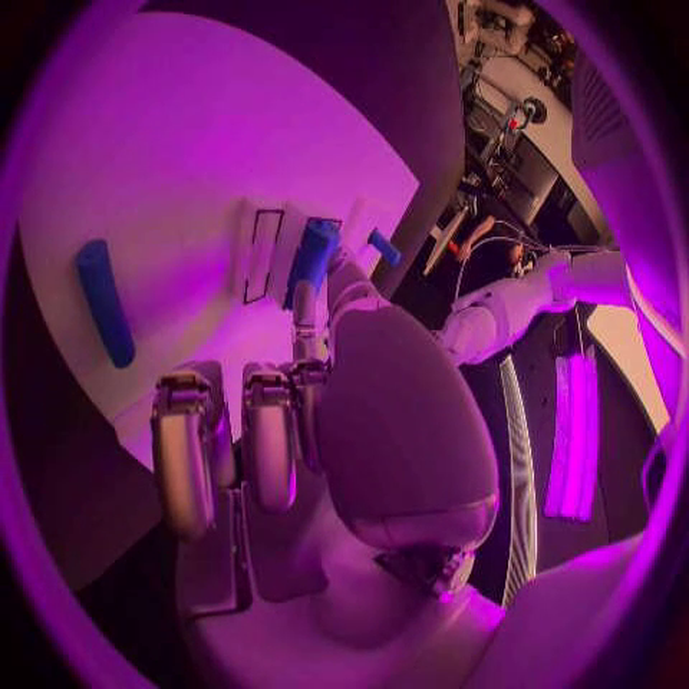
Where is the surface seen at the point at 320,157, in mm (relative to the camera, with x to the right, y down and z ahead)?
(-13, -101, 108)

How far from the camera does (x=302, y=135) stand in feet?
0.288

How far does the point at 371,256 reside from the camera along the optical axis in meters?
0.283

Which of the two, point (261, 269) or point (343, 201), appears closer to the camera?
point (261, 269)

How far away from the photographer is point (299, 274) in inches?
5.32

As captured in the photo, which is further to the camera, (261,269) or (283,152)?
(261,269)

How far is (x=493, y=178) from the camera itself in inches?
16.20

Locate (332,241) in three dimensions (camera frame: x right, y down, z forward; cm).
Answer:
(-0.5, -5.5, 12.5)

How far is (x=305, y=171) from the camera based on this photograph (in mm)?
107

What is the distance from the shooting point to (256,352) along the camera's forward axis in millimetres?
194

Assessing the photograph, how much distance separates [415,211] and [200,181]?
0.373 meters

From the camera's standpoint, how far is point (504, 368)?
2301 millimetres

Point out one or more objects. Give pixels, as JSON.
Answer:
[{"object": "blue cylinder", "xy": [104, 300]}]

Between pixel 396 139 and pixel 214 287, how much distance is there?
7.84 inches

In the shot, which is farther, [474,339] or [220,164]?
[474,339]

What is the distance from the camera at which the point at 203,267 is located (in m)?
0.092

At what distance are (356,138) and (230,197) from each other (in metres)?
0.103

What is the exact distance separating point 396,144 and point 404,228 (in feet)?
0.639
